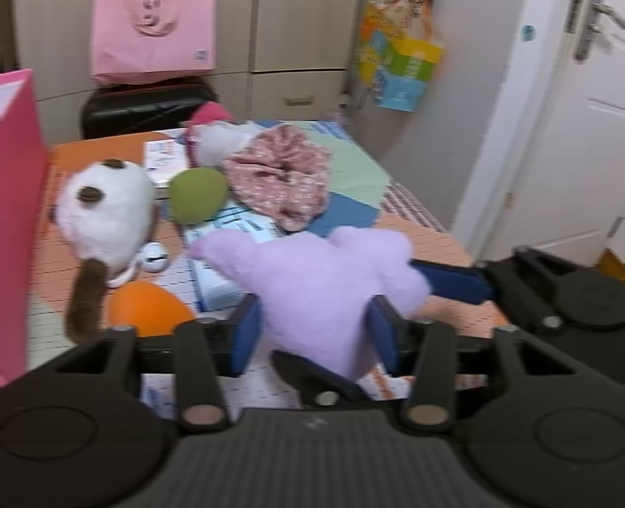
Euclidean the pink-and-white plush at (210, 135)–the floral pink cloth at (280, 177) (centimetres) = 7.9
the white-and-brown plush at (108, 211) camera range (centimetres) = 22.5
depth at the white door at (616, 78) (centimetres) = 67.1
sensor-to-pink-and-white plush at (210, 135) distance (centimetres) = 31.7
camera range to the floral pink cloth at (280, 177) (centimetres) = 30.1
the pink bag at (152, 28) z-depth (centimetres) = 74.8
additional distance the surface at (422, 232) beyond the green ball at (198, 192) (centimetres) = 7.4
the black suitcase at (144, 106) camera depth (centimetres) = 79.2
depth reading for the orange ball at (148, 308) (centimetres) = 19.9
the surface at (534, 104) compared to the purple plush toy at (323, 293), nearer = purple plush toy at (323, 293)
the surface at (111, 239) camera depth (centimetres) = 22.9
